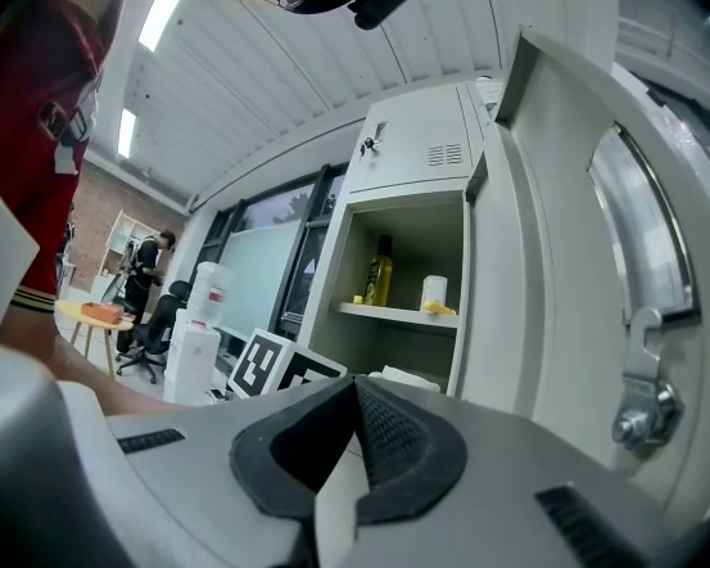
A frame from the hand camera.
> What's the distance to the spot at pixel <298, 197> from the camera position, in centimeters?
It's 202.5 cm away.
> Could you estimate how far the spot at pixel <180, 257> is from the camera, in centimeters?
The depth is 267.0 cm.
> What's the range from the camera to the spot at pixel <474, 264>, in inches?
Looks like 10.0 in.
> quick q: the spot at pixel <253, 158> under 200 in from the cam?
yep
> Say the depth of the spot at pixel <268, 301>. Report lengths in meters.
It's about 1.671 m away.
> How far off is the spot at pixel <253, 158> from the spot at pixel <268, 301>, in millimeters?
I'd say 1900 mm.
